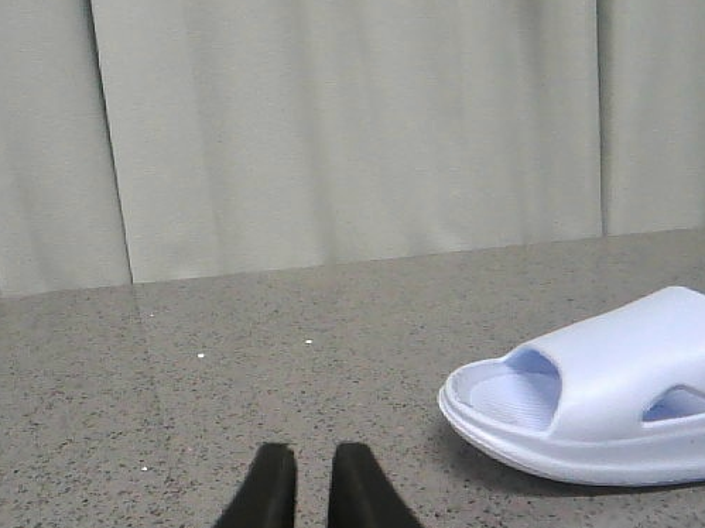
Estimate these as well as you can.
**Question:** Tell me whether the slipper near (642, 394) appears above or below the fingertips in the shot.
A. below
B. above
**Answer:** B

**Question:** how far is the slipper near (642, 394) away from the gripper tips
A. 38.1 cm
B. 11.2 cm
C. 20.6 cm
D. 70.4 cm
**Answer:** C

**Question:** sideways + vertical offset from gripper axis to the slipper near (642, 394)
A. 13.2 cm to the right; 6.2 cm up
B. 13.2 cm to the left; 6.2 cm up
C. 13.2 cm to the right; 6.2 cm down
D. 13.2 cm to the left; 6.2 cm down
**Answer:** C

